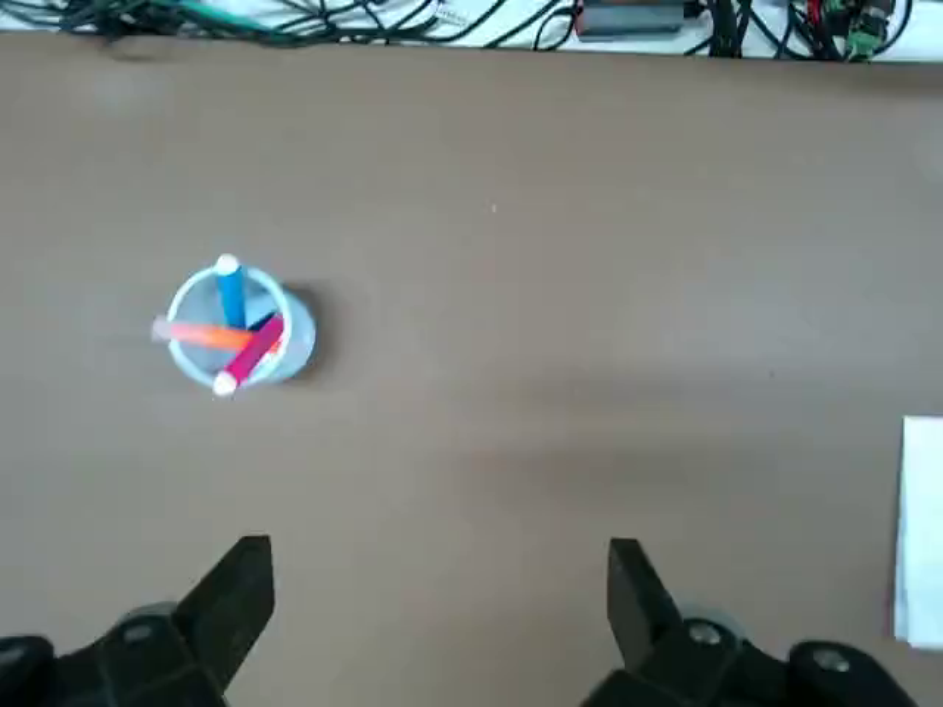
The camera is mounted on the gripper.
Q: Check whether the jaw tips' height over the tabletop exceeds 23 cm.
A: yes
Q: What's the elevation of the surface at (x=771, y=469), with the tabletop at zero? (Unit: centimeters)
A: 0.0 cm
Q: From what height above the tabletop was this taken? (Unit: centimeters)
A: 52.4 cm
